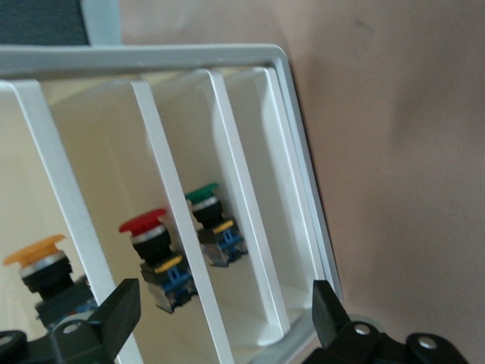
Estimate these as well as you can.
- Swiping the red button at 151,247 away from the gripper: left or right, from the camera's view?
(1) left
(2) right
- 1
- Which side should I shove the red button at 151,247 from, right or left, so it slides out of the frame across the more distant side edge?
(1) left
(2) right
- 1
